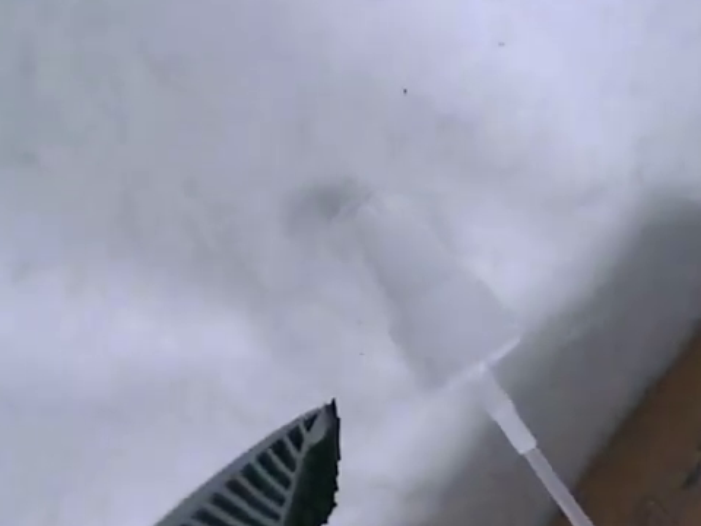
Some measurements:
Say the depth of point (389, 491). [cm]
15.8
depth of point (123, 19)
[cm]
13.6
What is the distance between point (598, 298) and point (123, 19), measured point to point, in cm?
12.0
